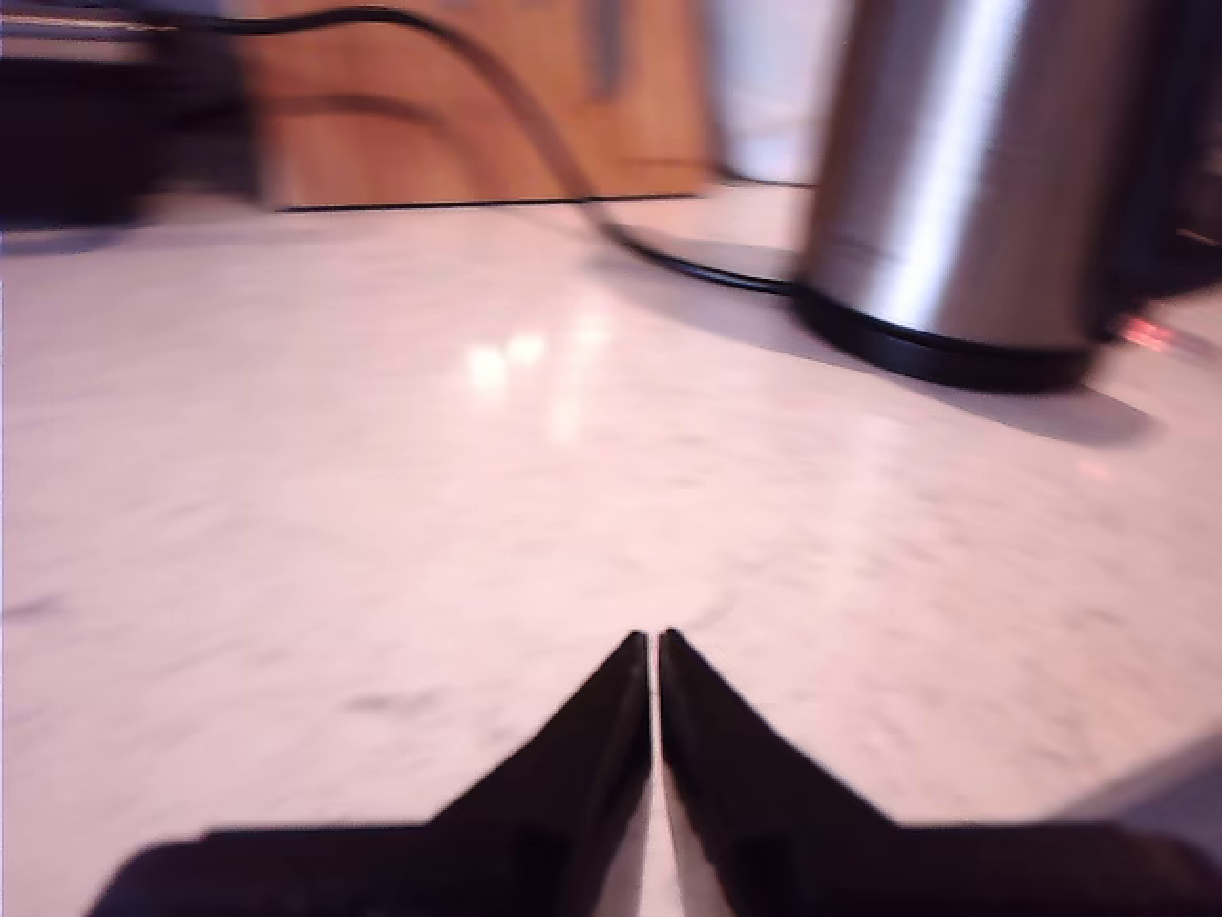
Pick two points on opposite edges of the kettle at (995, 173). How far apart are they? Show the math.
Actual size ≈ 13.0 cm
Opposite edges: (828, 137), (1167, 211)
Size in pixels = √((1167 - 828)² + (211 - 137)²) = 347 px
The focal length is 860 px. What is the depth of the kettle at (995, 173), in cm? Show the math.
Distance from the camera = focal length × actual size / size in pixels = 860 × 13.0 / 347 = 32.2 cm
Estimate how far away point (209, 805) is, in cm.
15.8
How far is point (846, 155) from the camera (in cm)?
35.3
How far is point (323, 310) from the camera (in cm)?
35.4
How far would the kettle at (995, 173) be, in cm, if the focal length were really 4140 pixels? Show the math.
Distance from the camera = focal length × actual size / size in pixels = 4140 × 13.0 / 347 = 155.1 cm
